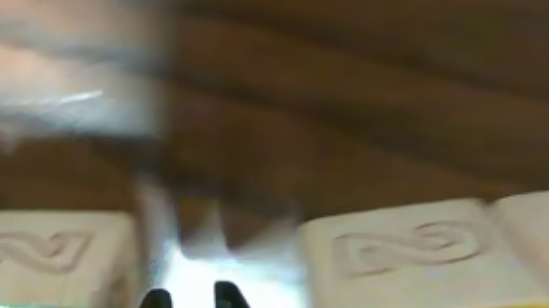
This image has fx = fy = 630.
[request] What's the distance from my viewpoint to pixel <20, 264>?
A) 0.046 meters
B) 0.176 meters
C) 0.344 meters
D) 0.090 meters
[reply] D
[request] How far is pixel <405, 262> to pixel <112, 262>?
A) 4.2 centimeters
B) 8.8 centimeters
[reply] A
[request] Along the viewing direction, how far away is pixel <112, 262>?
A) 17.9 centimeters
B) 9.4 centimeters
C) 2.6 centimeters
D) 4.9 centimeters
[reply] B
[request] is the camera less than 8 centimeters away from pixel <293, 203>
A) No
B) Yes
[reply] A
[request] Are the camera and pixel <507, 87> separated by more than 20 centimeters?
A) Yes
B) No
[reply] B
